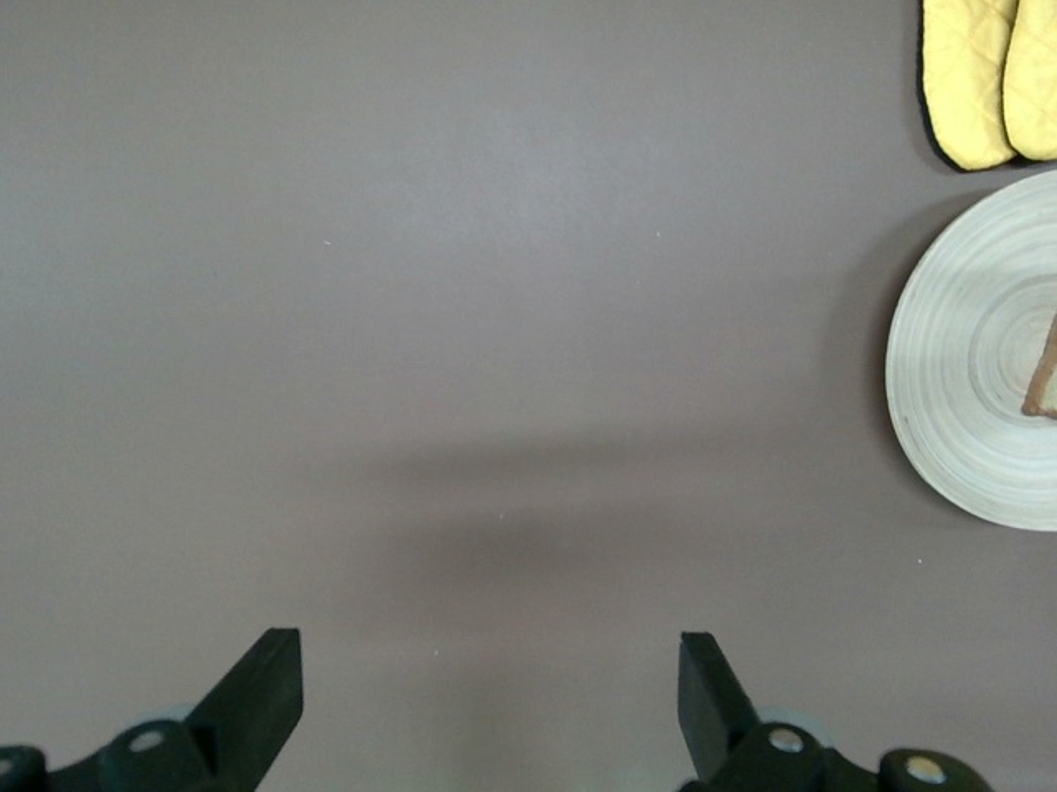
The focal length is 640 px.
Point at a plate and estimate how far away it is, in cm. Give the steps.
Location: (978, 304)
Endpoints: (971, 208), (971, 512)
Apparent size = 512 - 208 = 304 px
True size ≈ 25.7 cm
Depth = focal length × true size / apparent size = 640 × 25.7 / 304 = 54.1 cm
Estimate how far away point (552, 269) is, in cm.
53.8
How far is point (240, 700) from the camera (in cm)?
11.9
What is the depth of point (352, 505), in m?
0.574
